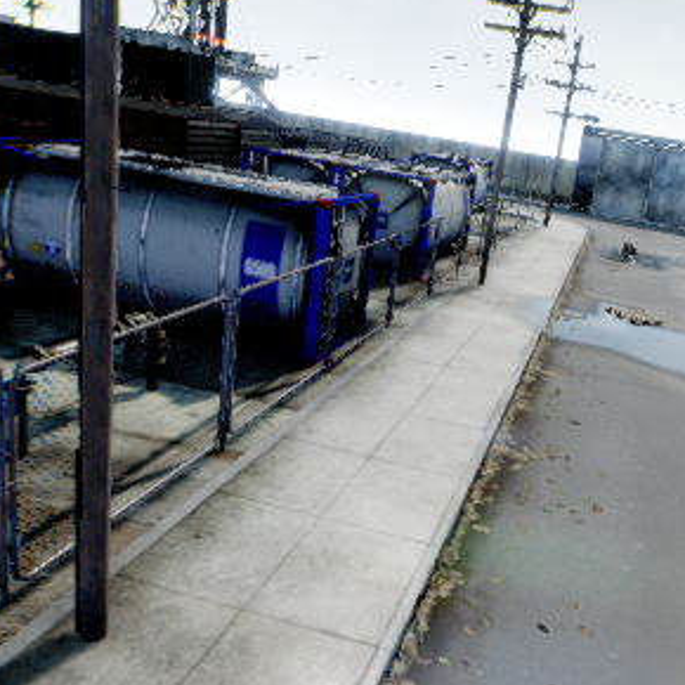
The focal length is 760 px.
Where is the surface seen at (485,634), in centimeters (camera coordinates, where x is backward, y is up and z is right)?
(-744, -296, 146)

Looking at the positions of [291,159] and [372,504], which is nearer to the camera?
[372,504]

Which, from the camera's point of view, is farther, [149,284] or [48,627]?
[149,284]

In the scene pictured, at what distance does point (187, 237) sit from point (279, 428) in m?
4.84

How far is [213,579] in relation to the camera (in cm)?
773

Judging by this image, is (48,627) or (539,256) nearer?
(48,627)

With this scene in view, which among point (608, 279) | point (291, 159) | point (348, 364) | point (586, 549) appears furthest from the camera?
point (608, 279)

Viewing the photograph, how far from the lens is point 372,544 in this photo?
8.54 metres

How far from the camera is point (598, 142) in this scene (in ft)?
182

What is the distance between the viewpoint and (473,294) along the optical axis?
22.0m

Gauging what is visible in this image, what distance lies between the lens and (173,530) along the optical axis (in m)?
8.55

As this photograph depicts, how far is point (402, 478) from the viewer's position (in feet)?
33.4

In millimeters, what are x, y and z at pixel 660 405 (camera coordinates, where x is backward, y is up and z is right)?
(-14763, -1305, 6588)

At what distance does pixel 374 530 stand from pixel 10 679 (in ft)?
12.7

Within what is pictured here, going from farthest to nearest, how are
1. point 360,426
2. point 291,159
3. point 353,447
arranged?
point 291,159 → point 360,426 → point 353,447

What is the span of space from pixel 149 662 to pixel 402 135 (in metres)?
57.9

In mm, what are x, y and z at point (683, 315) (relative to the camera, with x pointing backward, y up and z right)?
(-23793, 903, 11425)

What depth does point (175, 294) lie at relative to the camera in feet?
49.3

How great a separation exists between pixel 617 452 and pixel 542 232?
28.1 meters

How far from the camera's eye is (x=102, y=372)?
20.0 ft

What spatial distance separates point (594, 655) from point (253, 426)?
593 cm

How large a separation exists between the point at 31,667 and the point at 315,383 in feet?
24.4

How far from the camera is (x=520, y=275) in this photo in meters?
25.9
